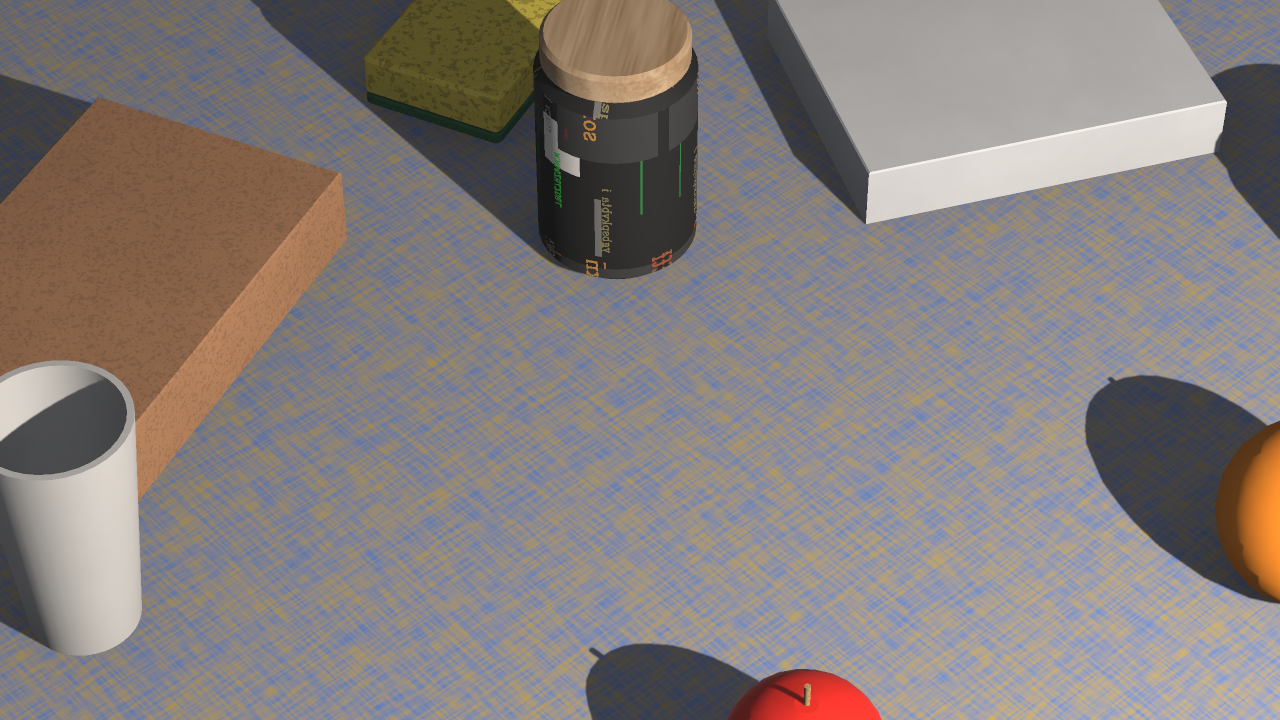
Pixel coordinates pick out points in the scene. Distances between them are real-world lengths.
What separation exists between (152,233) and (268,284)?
2.27 inches

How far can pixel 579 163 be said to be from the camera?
141.4cm

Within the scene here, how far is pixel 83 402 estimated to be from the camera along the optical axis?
1.274 m

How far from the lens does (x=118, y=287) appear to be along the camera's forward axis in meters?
1.402

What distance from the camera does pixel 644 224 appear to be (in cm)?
143.7

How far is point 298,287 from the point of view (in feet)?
4.761

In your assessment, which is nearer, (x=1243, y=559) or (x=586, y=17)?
(x=1243, y=559)

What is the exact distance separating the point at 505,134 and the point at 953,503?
1.020ft

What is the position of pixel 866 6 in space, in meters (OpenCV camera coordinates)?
(0.110, -0.172, 1.557)

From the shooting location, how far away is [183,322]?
1.386m

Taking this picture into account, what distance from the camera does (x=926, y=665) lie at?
1300 mm

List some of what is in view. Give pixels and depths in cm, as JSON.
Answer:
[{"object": "jar", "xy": [616, 135], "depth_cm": 139.8}]

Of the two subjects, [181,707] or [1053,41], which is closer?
[181,707]

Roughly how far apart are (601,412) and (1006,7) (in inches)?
12.37

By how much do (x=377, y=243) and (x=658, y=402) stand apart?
0.166 m

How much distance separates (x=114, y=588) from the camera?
4.210 feet

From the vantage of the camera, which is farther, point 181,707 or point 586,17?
point 586,17

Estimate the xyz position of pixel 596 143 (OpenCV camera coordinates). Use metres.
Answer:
(-0.019, -0.095, 1.402)
